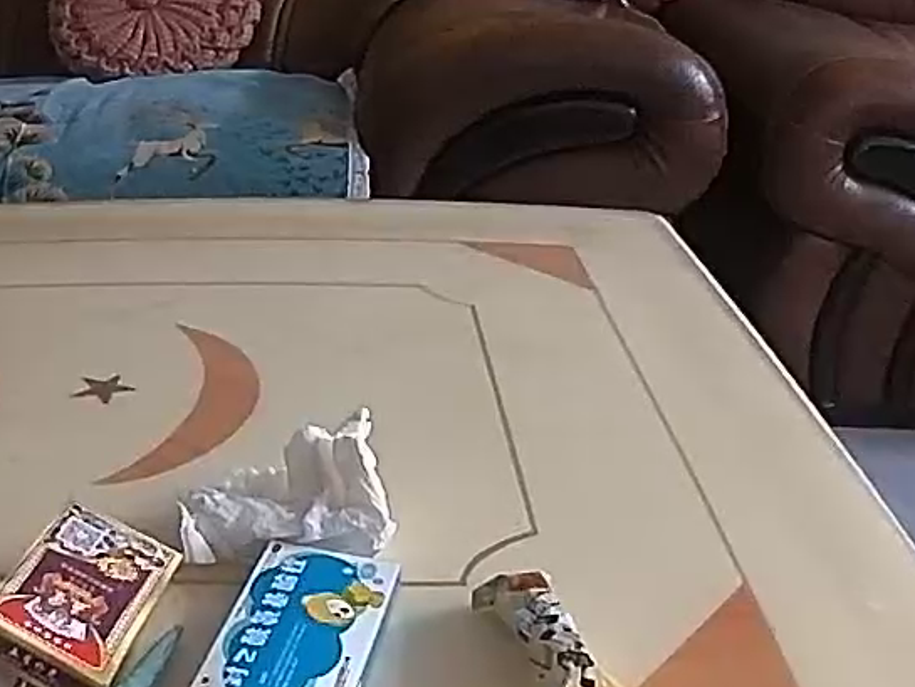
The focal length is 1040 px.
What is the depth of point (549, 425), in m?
0.622
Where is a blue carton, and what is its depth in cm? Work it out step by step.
Position in the image: (291, 652)
Edge pixels: (222, 627), (365, 671)
Size in pixels = √((365 - 222)² + (671 - 627)²) = 150 px
Actual size ≈ 6.3 cm
Depth = focal length · actual size / size in pixels = 1040 · 6.3 / 150 = 43.7 cm
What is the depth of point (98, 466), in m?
0.557
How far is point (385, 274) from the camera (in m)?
0.810
